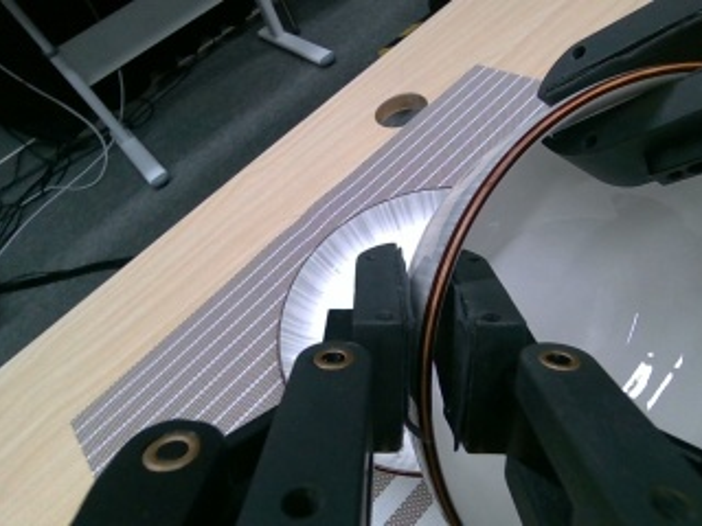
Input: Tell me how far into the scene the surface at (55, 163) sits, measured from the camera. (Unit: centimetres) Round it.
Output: 196 cm
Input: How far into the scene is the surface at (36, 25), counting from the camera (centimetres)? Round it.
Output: 150 cm
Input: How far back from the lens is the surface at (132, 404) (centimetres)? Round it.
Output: 33 cm
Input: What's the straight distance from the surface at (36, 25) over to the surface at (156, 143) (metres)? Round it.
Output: 0.49 m
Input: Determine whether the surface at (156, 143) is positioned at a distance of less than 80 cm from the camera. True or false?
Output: False
